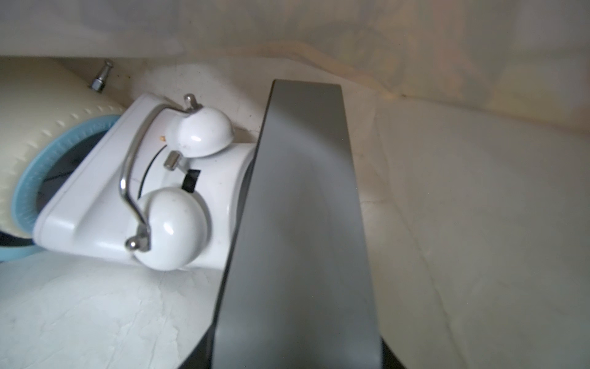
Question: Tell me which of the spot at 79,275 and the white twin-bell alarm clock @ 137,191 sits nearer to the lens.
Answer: the white twin-bell alarm clock @ 137,191

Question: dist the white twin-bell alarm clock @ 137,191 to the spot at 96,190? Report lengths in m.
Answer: 0.017 meters

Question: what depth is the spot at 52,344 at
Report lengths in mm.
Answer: 102 millimeters

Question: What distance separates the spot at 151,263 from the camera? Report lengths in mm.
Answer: 77 millimeters

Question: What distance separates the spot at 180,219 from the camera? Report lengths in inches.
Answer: 3.1 inches

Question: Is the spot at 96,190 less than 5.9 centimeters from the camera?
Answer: no

